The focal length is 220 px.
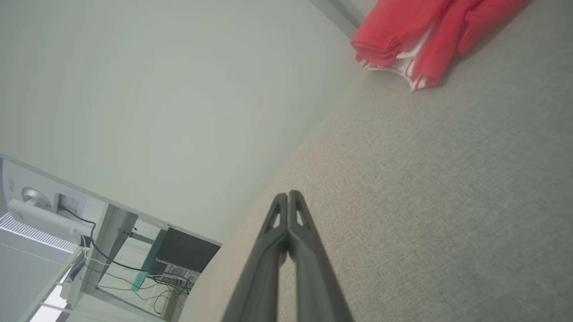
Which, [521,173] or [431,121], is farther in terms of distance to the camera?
[431,121]

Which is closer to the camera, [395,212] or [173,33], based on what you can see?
[395,212]

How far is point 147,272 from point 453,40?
5.313ft

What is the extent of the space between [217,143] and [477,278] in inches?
31.54

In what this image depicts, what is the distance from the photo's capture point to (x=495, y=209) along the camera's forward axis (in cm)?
13.5

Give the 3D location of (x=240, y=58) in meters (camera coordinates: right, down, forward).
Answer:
(-0.142, -0.371, 0.674)

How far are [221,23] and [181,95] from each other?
254mm

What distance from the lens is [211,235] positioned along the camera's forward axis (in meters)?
1.049

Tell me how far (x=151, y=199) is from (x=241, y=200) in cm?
37.0

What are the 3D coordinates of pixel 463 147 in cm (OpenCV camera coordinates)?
(13.7, -2.4, 16.8)

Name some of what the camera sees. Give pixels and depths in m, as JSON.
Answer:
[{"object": "garment", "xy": [416, 35], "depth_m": 0.229}]

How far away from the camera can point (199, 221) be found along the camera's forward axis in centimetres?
100.1

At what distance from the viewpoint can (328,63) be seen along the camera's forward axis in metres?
0.686

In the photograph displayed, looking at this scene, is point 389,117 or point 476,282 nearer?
point 476,282

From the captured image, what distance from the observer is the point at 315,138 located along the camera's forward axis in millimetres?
438

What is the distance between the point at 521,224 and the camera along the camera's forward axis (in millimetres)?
122

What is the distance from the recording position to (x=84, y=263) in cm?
105.2

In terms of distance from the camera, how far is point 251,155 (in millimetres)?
843
